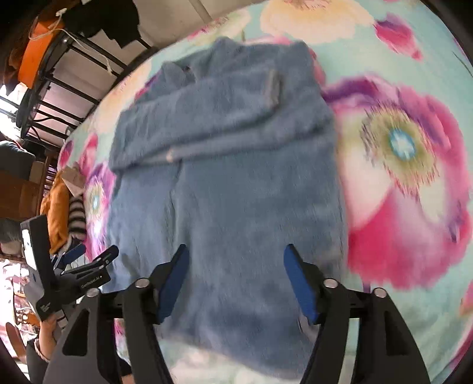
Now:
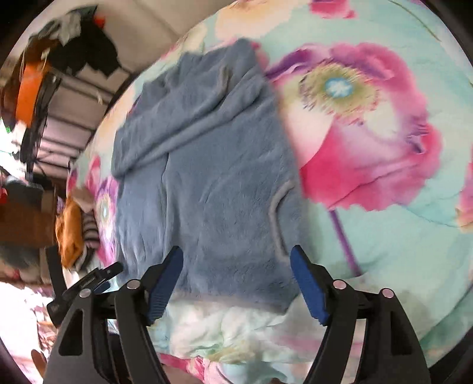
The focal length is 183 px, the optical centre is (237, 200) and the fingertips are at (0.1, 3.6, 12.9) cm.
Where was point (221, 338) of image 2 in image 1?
out of view
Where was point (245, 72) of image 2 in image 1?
[303, 88]
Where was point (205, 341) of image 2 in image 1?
out of view
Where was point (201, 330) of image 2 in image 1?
[209, 375]
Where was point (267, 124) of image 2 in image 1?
[325, 170]
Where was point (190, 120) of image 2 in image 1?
[221, 128]
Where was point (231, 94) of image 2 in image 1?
[285, 113]
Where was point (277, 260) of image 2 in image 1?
[306, 333]
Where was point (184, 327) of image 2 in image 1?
[188, 367]
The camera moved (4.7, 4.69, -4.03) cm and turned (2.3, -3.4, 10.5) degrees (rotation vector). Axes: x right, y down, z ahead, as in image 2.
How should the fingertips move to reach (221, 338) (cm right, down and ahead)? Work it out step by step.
In image 1: out of view, so can't triangulate
Estimated depth: about 13.6 cm
Right of the camera: about -1.6 cm
Down from the camera: about 13.1 cm
From the fingertips = (right, down, depth) - fingertips = (-1.6, 13.1, 13.6) - (0.1, 3.6, 12.9) = (-1.7, 9.5, 0.7) cm
Is that point where the fingertips would close? no
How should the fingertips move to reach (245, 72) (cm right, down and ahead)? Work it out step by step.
In image 1: (303, 88)
Lens distortion: too large to triangulate
Estimated depth: about 21.2 cm
Right of the camera: about 1.1 cm
Down from the camera: about -18.3 cm
From the fingertips = (right, down, depth) - fingertips = (1.1, -18.3, 21.2) - (0.1, 3.6, 12.9) = (1.0, -21.9, 8.3) cm
Is that point where the fingertips would close? no
